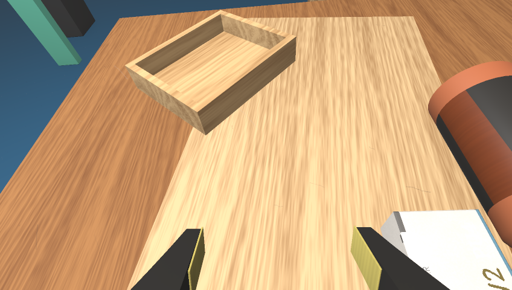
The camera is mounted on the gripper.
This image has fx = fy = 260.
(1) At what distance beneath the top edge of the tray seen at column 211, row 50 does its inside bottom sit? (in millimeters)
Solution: 21 millimetres
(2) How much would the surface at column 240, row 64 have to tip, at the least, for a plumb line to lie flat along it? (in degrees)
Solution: 90°
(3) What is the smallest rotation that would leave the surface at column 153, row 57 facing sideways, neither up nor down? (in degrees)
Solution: 1°
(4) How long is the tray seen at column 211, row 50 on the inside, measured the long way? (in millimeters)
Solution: 116 millimetres
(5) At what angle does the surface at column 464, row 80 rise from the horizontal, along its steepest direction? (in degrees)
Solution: 42°
